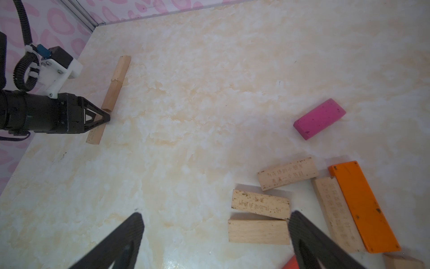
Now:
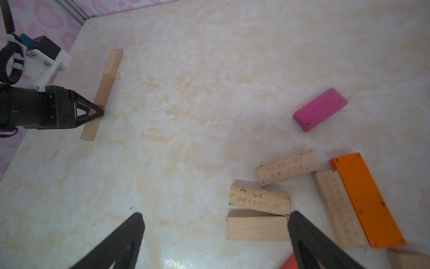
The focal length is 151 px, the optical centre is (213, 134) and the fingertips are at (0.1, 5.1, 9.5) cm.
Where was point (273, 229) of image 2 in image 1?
[274, 232]
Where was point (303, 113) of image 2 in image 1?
[303, 122]
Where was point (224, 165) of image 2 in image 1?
[227, 170]
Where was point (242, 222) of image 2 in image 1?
[244, 225]
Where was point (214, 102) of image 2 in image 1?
[218, 109]
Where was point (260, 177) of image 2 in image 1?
[262, 182]
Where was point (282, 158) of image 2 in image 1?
[283, 164]
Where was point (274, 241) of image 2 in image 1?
[274, 244]
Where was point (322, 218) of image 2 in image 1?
[320, 222]
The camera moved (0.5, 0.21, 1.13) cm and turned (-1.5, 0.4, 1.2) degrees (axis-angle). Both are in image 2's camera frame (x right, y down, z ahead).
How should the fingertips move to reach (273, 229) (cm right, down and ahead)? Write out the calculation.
Same point in image 1: (274, 232)
Lens distortion: small
With the camera's turn undone = (274, 232) rotated by (1.5, -0.4, -1.2) degrees = (274, 225)
Disparity in y = 225 − 229 = -4 px, too small to triangulate
Depth ≈ 18.1 cm
Right of the camera ≈ 7.3 cm
Down from the camera ≈ 10.6 cm
Offset = (right, down, depth) − fingertips = (7.3, 10.6, 18.1) − (0.1, 5.1, 9.5) = (7.2, 5.5, 8.6) cm
Is that point where the fingertips would close? no
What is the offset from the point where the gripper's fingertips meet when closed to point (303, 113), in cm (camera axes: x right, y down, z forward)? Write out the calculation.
Same point in image 1: (303, 122)
Lens distortion: small
With the camera's turn undone = (303, 122) rotated by (1.5, -0.4, -1.2) degrees = (301, 116)
Disparity in y = 116 − 113 = 3 px, too small to triangulate
Depth ≈ 20.9 cm
Right of the camera ≈ 12.5 cm
Down from the camera ≈ -2.7 cm
Offset = (right, down, depth) − fingertips = (12.5, -2.7, 20.9) − (0.1, 5.1, 9.5) = (12.4, -7.8, 11.4) cm
Is that point where the fingertips would close? no
